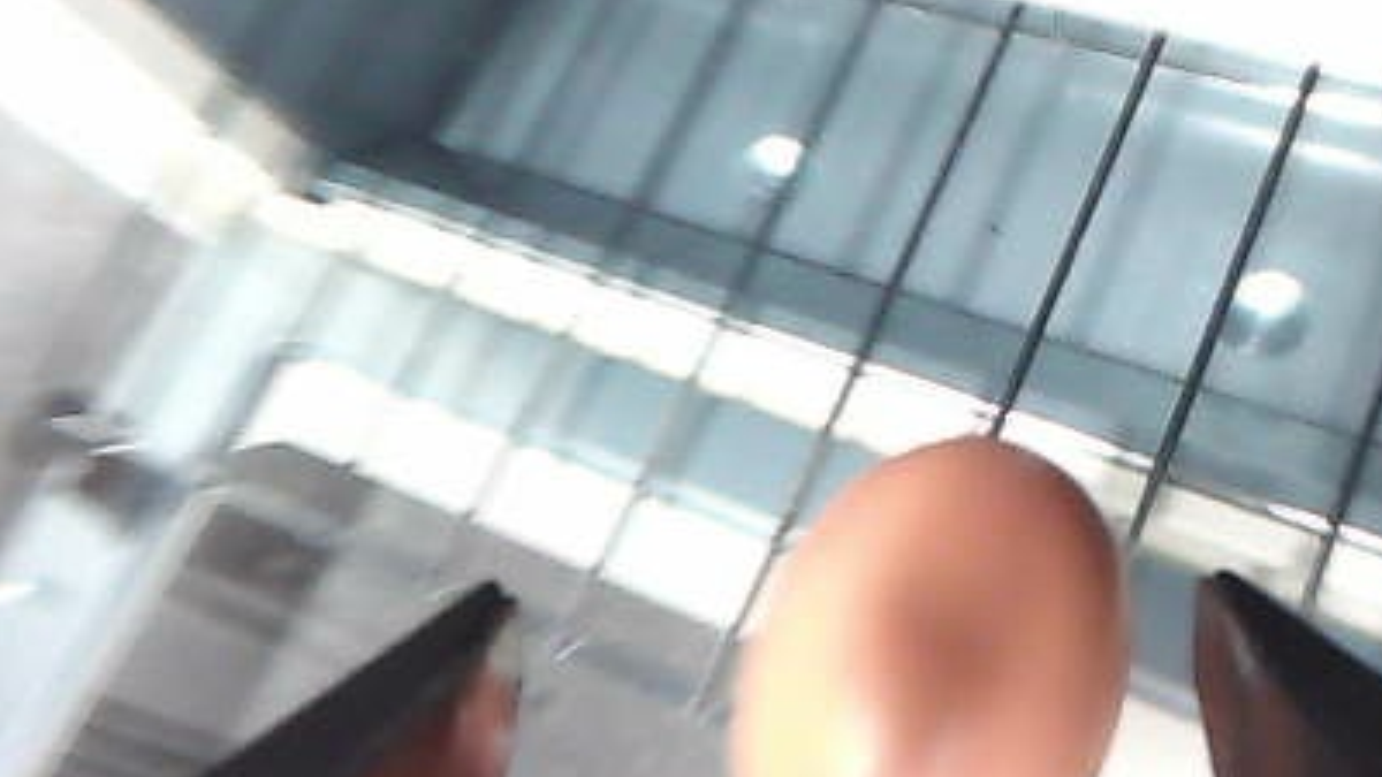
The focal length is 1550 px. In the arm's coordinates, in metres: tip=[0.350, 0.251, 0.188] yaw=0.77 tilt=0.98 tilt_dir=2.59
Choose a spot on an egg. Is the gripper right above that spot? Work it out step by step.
Egg: at (927, 688)
Where the gripper would land: (1006, 770)
Gap right in the picture ≈ -0.006 m
Gap up in the picture ≈ 0.008 m
Picture right, in the arm's axes = (cos(yaw), sin(yaw)) = (cos(0.77), sin(0.77)) = (0.718, 0.696)
Picture up, in the arm's axes = (-sin(yaw), cos(yaw)) = (-0.696, 0.718)
Move = gap right × picture right + gap up × picture up = -0.006 × (0.718, 0.696) + 0.008 × (-0.696, 0.718) = (-0.010, 0.002) m
Target = tip + move = (0.350, 0.251) + (-0.010, 0.002) = (0.340, 0.253) m
Distance to move = √((-0.010)² + 0.002²) = 0.010 m
Lined up (within 0.02 m)? 0.010 < 0.02, so yes
